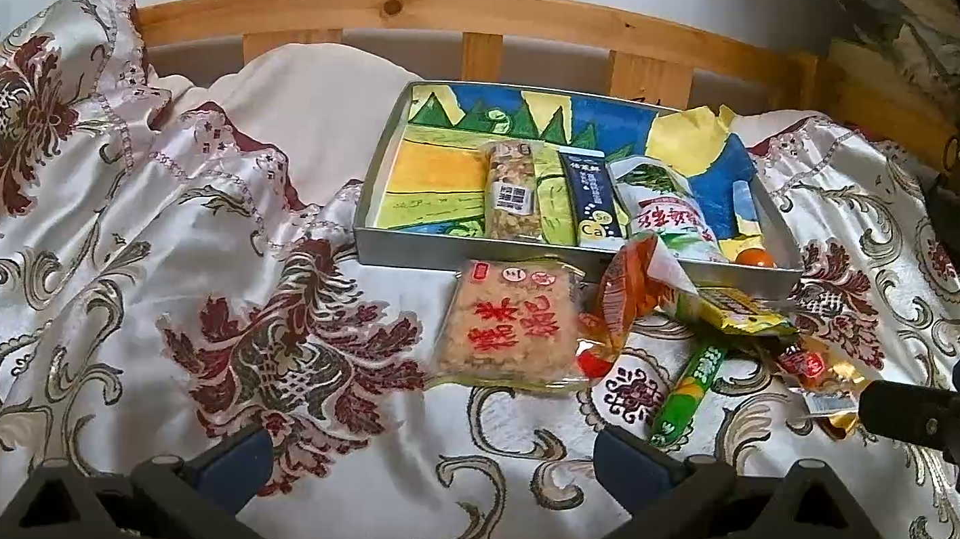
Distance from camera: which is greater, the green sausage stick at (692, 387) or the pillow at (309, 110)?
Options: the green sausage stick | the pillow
the pillow
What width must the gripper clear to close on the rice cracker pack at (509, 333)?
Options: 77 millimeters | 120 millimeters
77 millimeters
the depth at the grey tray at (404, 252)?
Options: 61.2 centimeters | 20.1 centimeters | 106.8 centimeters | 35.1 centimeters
35.1 centimeters
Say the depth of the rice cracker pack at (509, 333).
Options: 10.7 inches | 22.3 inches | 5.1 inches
10.7 inches
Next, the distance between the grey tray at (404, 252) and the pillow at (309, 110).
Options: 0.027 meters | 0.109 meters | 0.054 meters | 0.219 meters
0.219 meters
